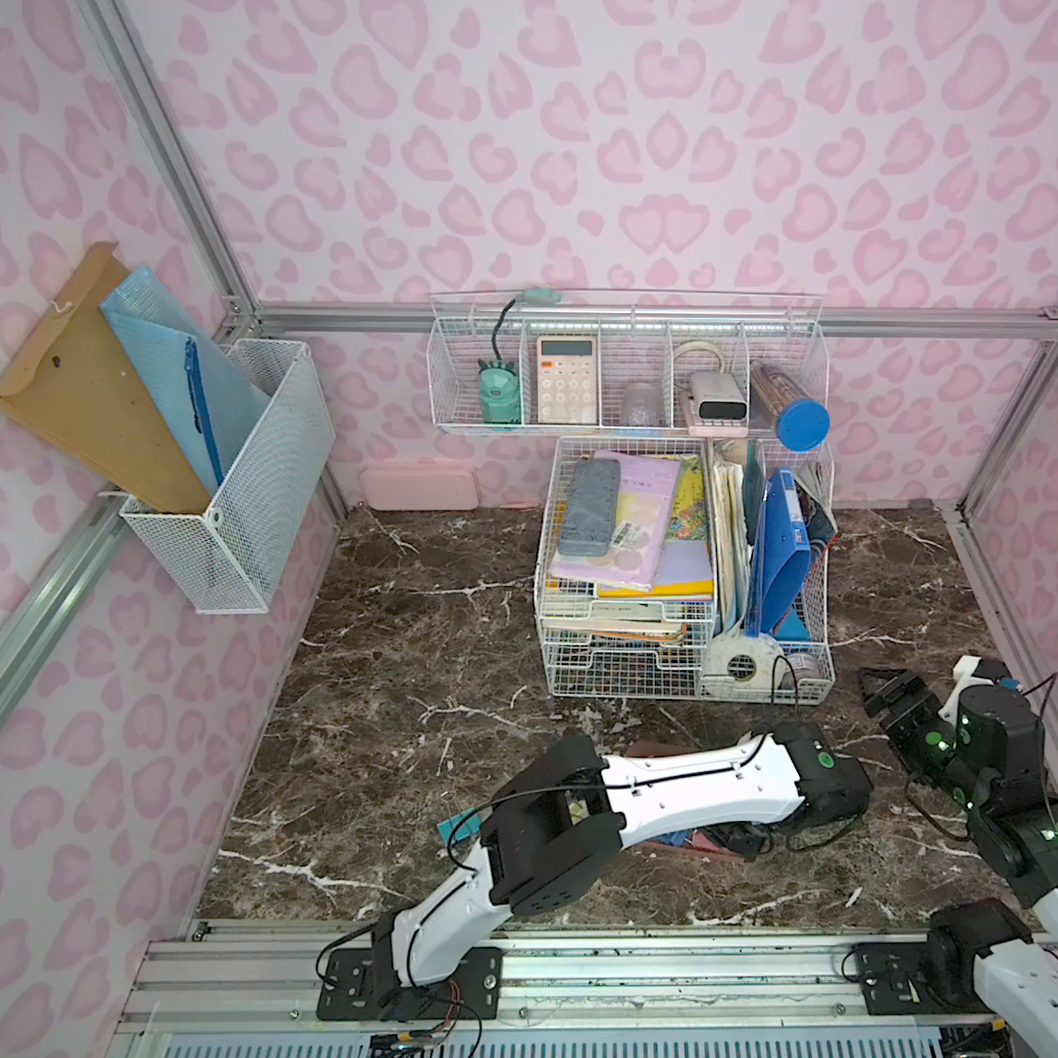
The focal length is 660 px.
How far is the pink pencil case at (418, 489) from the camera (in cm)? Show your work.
Real size ~ 21.6 cm
Edges: (359, 489), (477, 489)
Size in pixels = 477 - 359 = 118 px
Depth = focal length * real size / size in pixels = 660 * 21.6 / 118 = 120.8 cm
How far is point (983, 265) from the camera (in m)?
0.93
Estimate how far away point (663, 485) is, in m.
0.95
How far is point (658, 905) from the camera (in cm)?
80.4
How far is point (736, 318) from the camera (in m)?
0.95
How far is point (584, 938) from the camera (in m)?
0.80
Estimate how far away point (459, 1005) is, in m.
0.73
